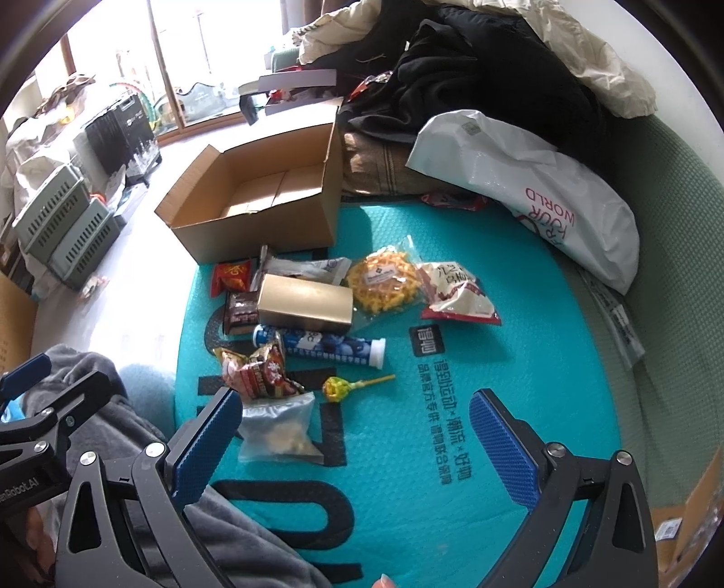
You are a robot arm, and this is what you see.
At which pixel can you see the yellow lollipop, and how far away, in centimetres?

[337, 387], 26.7 cm

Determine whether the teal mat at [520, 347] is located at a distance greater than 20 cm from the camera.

yes

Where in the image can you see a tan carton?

[305, 303]

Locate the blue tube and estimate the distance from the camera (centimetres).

[330, 346], 28.4 cm

